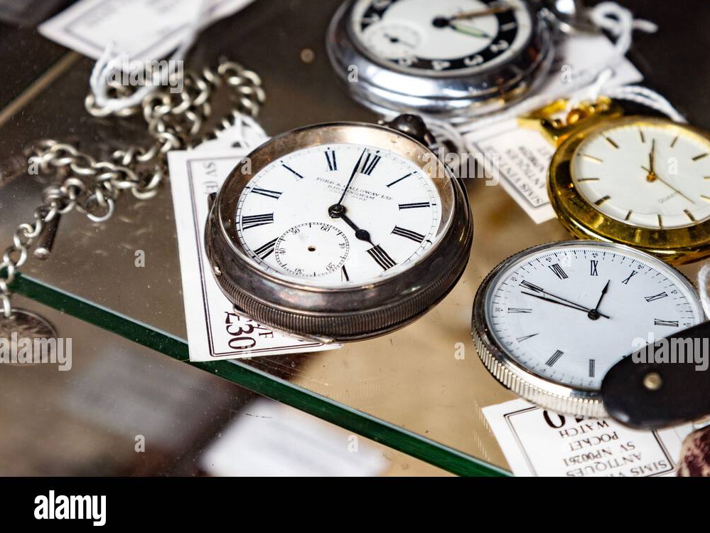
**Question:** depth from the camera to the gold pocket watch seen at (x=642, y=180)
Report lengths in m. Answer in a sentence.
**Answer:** The camera is separated from the gold pocket watch seen at (x=642, y=180) by 0.384 m.

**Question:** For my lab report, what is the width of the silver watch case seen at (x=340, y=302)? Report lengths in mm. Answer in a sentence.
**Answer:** The real width of the silver watch case seen at (x=340, y=302) is roughly 53 mm.

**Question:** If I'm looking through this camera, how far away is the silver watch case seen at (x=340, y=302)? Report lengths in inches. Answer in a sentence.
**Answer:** Looking through the camera, the silver watch case seen at (x=340, y=302) is about 13.9 in away.

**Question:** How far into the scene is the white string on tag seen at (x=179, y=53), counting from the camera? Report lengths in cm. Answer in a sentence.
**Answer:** Measured from the camera, the white string on tag seen at (x=179, y=53) is 42.7 cm away.

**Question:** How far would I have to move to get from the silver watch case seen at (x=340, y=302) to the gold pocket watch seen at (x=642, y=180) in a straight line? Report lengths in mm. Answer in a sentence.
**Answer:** The segment joining the silver watch case seen at (x=340, y=302) and the gold pocket watch seen at (x=642, y=180) has a length of 74 mm.

